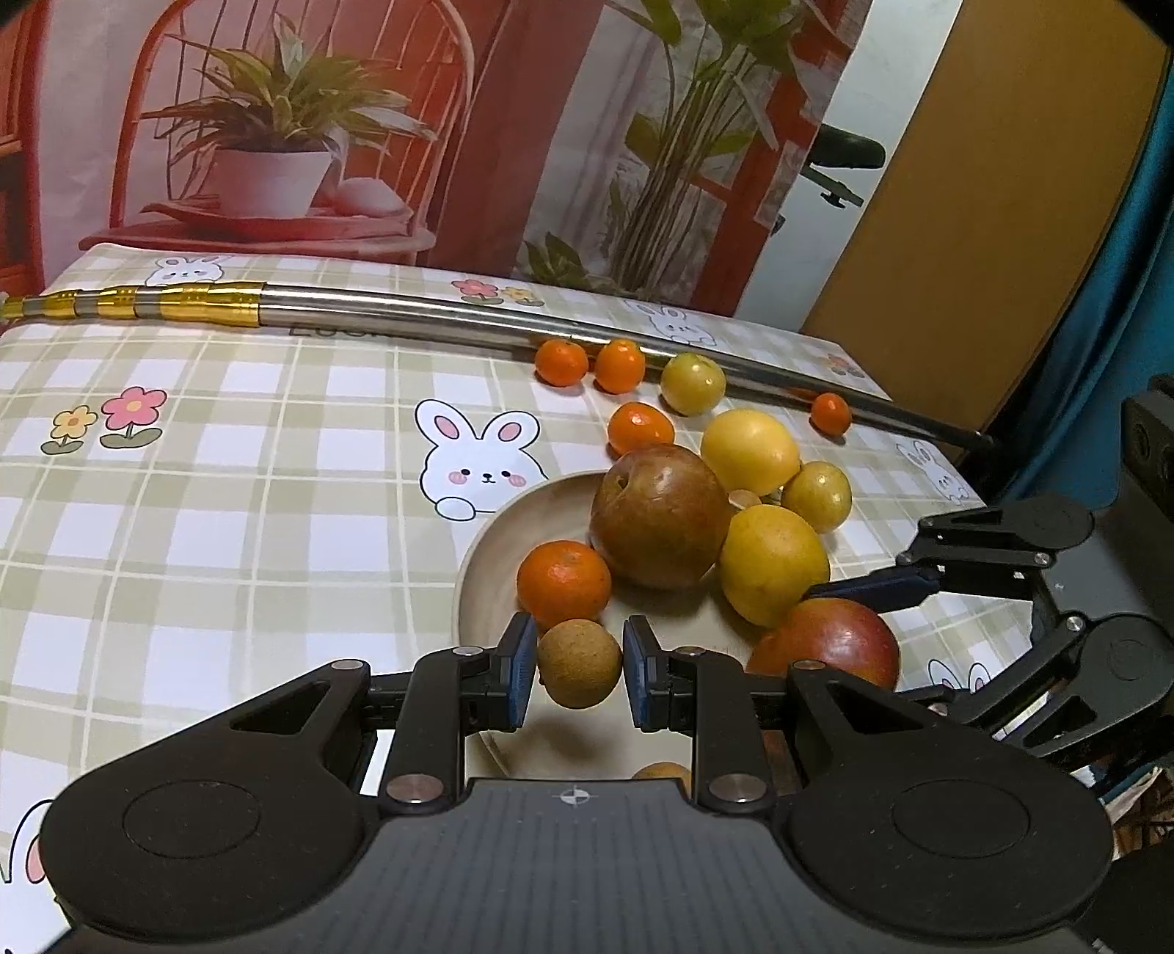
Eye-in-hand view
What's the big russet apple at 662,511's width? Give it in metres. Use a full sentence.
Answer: The big russet apple at 662,511 is approximately 0.058 metres in width.
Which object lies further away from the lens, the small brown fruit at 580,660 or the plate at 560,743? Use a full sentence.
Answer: Comparing the small brown fruit at 580,660 with the plate at 560,743, the object at greater depth is the plate.
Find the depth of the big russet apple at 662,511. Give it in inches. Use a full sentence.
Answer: From the lens, the big russet apple at 662,511 is about 8.5 inches away.
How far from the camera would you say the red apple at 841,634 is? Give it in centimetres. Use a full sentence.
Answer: Relative to the camera, the red apple at 841,634 sits at a depth of 15.3 centimetres.
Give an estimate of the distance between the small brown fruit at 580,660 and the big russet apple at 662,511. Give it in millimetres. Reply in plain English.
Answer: Straight-line distance, the small brown fruit at 580,660 to the big russet apple at 662,511: 100 millimetres.
